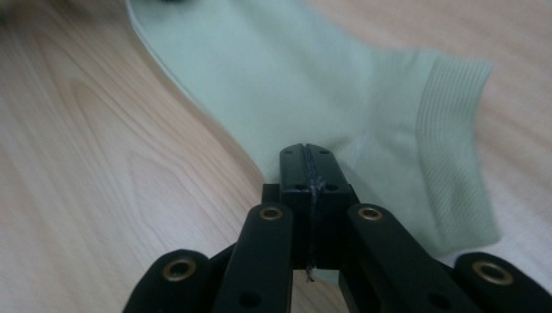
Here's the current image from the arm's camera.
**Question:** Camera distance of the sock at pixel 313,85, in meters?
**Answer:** Its depth is about 0.124 meters.

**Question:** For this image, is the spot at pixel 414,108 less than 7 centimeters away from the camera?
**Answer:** No

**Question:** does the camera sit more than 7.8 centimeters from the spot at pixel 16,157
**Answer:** Yes

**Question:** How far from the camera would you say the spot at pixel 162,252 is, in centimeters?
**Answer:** 11.4 centimeters.

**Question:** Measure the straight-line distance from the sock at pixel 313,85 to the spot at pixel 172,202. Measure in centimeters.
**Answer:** I'd say 7.9 centimeters.

